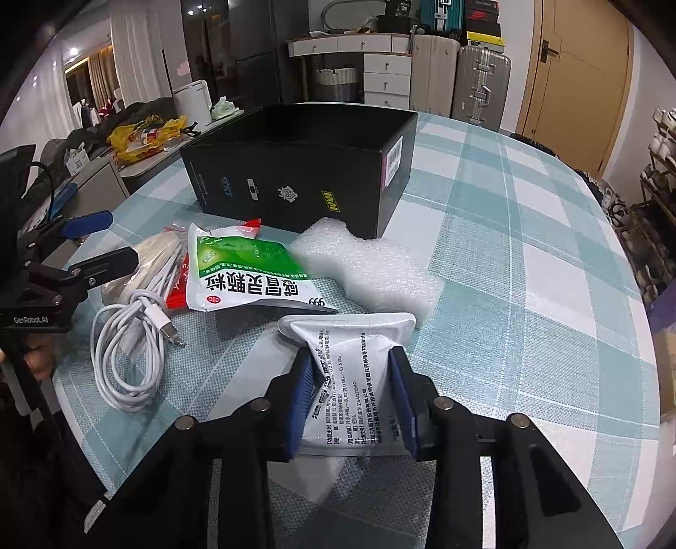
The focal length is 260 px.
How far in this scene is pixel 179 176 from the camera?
285 millimetres

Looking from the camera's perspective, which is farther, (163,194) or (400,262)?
(163,194)

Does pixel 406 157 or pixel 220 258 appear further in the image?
pixel 406 157

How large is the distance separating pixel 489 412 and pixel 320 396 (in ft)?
0.29

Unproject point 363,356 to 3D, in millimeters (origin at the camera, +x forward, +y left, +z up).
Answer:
(115, -6, -29)

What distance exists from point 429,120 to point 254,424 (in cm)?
52.8

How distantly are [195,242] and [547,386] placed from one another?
21.5cm

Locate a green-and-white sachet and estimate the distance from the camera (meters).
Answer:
[245,270], 0.120 meters

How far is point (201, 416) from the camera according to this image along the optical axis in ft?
0.36

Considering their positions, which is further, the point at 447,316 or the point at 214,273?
the point at 447,316

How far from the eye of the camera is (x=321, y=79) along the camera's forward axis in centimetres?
148.9

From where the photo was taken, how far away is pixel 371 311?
146 mm

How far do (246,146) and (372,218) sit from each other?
9.9 centimetres

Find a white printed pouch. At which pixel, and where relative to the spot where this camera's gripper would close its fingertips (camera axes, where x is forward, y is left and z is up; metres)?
[347, 333], offset (-0.009, 0.003, 0.017)

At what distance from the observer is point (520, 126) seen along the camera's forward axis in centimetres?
147.5

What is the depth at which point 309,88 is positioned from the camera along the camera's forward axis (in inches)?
67.20

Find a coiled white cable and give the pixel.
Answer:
(126, 338)

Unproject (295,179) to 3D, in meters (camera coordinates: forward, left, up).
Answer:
(0.153, 0.035, 0.073)

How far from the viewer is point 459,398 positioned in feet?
0.38

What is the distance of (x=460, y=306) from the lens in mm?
151
